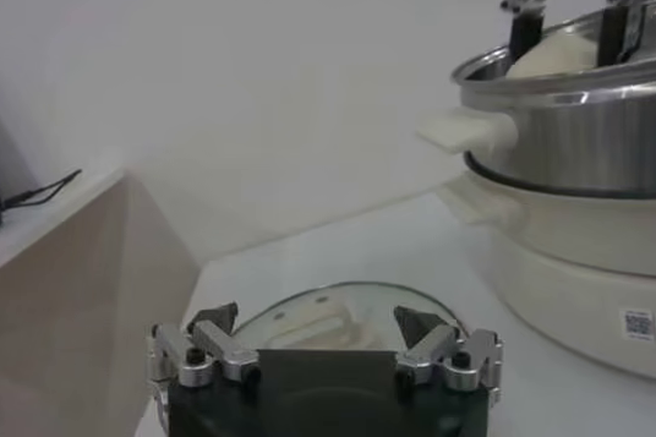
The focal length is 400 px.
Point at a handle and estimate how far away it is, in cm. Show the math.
Position in the image: (466, 129)
Edges: (419, 130), (517, 130)
Size in pixels = 517 - 419 = 98 px
Actual size ≈ 7.4 cm
Depth = focal length × actual size / size in pixels = 400 × 7.4 / 98 = 30.2 cm
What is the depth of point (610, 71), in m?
0.203
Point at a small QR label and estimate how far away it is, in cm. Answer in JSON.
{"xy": [638, 320], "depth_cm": 25.4}
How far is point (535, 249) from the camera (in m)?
0.298
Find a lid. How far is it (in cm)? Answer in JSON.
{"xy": [337, 317], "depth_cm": 36.1}
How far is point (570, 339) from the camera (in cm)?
30.3
